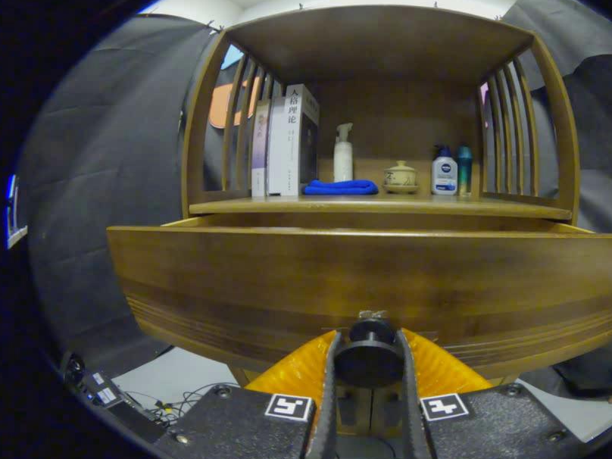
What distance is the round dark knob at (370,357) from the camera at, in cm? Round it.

10cm

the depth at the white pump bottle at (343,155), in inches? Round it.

21in

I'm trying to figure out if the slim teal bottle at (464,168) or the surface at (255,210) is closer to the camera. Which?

the surface at (255,210)

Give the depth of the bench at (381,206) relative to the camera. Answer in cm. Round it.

25cm

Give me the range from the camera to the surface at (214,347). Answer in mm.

182mm

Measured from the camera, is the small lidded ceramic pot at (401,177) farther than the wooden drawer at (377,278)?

yes

